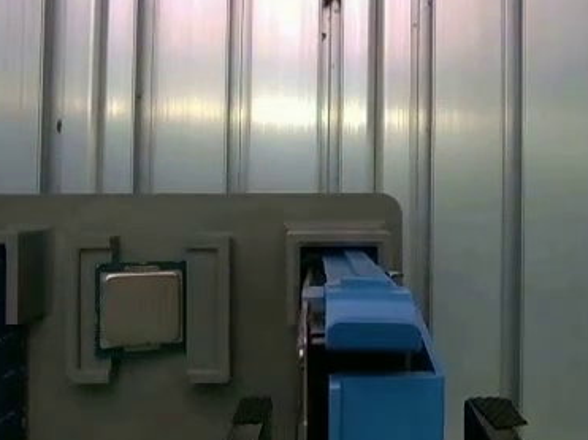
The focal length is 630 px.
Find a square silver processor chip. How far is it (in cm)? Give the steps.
Location: (141, 299)
Opposite edges: (138, 268), (141, 348)
Size in the image = √((141 - 138)² + (348 - 268)²) = 80 px
True size ≈ 3.2 cm
Depth = focal length × true size / size in the image = 630 × 3.2 / 80 = 25.2 cm
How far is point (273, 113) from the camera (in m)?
0.274
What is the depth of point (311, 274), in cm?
22.1
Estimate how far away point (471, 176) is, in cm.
27.7
